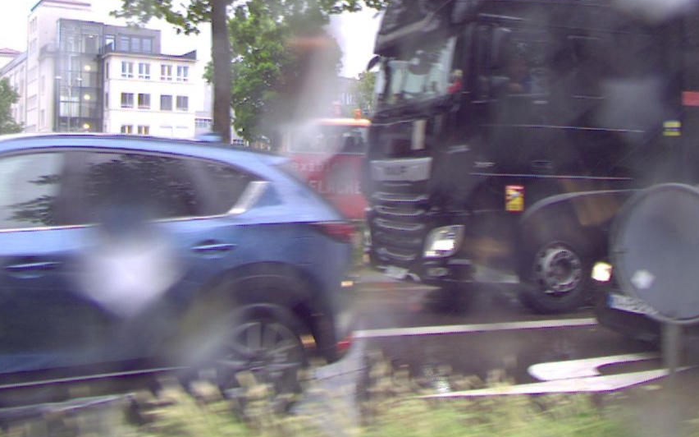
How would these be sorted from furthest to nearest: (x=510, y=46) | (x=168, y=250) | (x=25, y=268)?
1. (x=510, y=46)
2. (x=168, y=250)
3. (x=25, y=268)

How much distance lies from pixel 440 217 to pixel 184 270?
4.50 meters

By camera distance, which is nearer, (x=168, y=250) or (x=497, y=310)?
(x=168, y=250)

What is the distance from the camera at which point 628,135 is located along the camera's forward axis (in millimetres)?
9117

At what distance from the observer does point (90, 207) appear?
14.0 feet

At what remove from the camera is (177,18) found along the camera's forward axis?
671 inches

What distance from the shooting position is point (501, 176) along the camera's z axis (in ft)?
27.3

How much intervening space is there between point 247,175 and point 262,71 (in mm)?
36320

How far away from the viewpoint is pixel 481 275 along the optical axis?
8.35m

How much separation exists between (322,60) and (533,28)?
29.5 m

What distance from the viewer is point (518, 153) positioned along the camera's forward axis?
8.37 meters

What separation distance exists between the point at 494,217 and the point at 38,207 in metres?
5.31

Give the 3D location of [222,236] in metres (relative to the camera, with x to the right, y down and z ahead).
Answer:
(-0.72, 0.10, 4.53)

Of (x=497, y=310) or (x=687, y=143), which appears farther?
(x=687, y=143)

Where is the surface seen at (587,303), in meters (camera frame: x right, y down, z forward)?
(1.98, 0.68, 6.95)

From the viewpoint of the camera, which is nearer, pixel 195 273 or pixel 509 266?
pixel 195 273

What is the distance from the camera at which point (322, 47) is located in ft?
128

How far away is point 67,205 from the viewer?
4.21 metres

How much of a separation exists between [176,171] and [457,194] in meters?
4.61

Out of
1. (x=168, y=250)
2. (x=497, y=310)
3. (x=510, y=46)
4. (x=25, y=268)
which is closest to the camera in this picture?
(x=25, y=268)

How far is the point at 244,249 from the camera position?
15.2ft

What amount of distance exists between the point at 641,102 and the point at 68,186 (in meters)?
7.19

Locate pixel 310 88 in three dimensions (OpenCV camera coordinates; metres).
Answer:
(-1.87, -5.90, 37.77)
